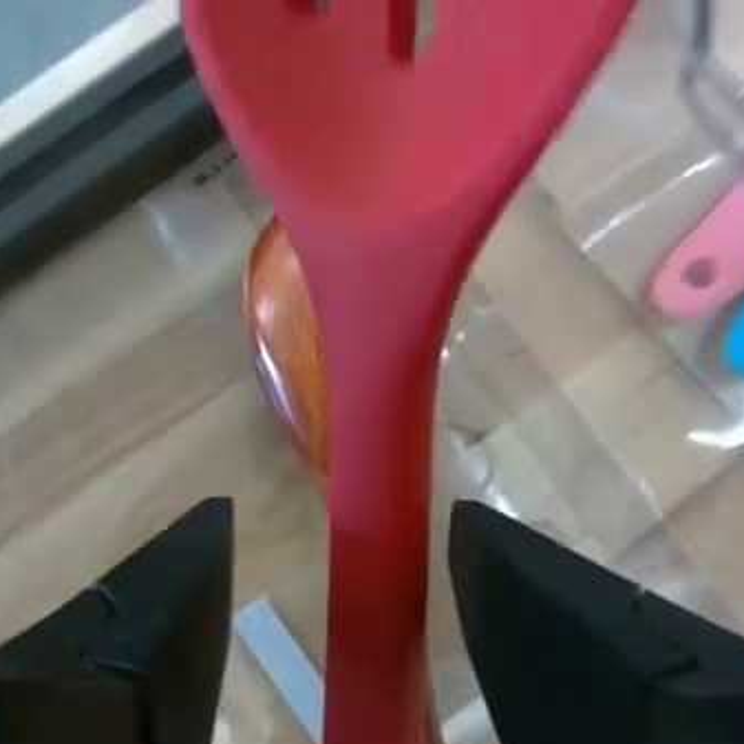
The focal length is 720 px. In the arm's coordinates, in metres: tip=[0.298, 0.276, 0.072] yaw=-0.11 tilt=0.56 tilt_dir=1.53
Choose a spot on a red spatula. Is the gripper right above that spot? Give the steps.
Red spatula: pixel (389, 140)
Spot straight below the gripper: (346, 528)
Offset right in the image ≈ 0.004 m
Offset up in the image ≈ 0.042 m
Image right, in the arm's axes = (cos(yaw), sin(yaw)) = (cos(-0.11), sin(-0.11)) = (0.994, -0.110)
Image up, in the arm's axes = (-sin(yaw), cos(yaw)) = (0.110, 0.994)
Move = offset right × image right + offset up × image up = 0.004 × (0.994, -0.110) + 0.042 × (0.110, 0.994) = (0.009, 0.041) m
Target = tip + move = (0.298, 0.276) + (0.009, 0.041) = (0.307, 0.317) m
Length of the move = √(0.009² + 0.041²) = 0.042 m
Lined up (within 0.02 m)? 0.042 ≥ 0.02, so no
